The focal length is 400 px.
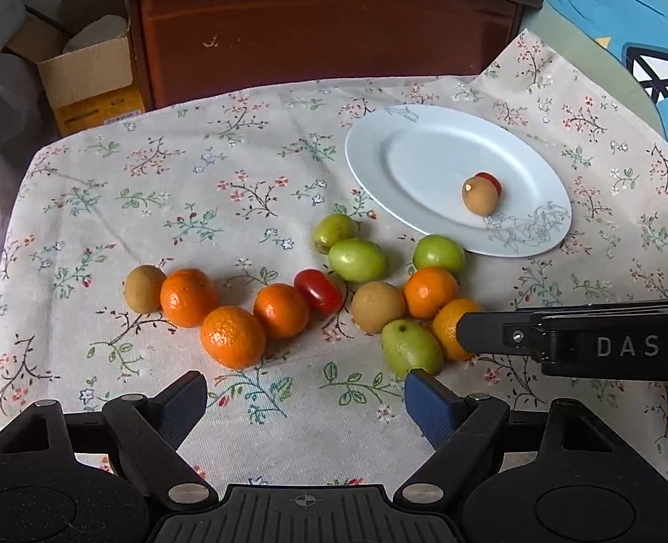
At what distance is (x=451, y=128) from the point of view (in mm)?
372

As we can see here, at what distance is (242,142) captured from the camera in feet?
1.081

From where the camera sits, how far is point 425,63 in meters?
0.425

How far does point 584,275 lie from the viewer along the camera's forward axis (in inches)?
10.72

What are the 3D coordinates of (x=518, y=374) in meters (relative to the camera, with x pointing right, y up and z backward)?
(0.110, -0.060, -0.212)

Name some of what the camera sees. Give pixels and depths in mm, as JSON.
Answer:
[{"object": "red tomato", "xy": [318, 290], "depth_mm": 221}, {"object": "dark wooden cabinet", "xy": [322, 18], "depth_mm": 343}, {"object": "cardboard box", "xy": [92, 83], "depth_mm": 397}, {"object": "white plate", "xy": [419, 147], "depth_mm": 347}]

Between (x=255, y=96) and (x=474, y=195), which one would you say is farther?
(x=255, y=96)

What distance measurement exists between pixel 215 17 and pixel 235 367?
0.313 metres

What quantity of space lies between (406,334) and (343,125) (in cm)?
23.9

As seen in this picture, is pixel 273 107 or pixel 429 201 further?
pixel 273 107

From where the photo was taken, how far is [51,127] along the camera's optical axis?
429 millimetres

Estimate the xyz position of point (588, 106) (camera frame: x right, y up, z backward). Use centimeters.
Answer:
(28.7, 18.4, -35.3)

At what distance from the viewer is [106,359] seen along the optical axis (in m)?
0.192

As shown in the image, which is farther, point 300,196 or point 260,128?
point 260,128

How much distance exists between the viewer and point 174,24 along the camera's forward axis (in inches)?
11.63

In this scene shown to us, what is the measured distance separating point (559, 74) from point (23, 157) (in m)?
0.691

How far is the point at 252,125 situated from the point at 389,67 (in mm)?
183

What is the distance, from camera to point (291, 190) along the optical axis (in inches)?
11.61
